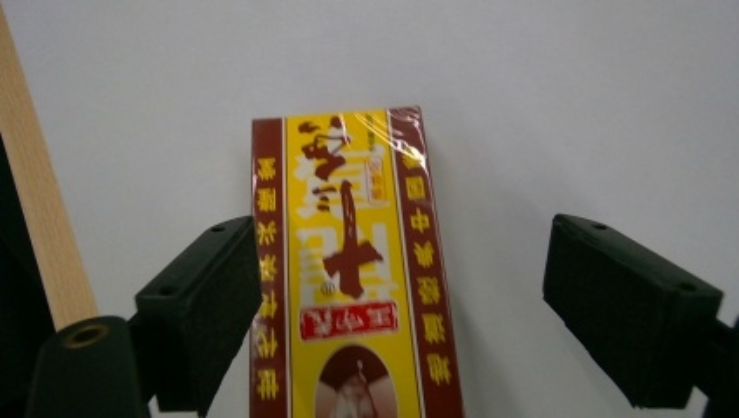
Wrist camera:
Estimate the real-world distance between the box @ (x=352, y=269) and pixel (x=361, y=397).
In the real scene, the box @ (x=352, y=269) and pixel (x=361, y=397) are separated by 0.035 m, point to point.
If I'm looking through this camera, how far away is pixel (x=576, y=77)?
The camera sees pixel (x=576, y=77) at a depth of 0.164 m.
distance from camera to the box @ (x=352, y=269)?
Relative to the camera, the box @ (x=352, y=269) sits at a depth of 0.112 m.
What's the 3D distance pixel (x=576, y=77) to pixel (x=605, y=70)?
Straight-line distance, pixel (x=576, y=77) to pixel (x=605, y=70): 0.014 m.
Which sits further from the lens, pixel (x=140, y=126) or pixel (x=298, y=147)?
Between pixel (x=298, y=147) and pixel (x=140, y=126), the more distant from the lens is pixel (x=140, y=126).
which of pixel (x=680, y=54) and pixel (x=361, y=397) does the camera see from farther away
Between pixel (x=680, y=54) and pixel (x=361, y=397), the more distant from the lens is pixel (x=680, y=54).
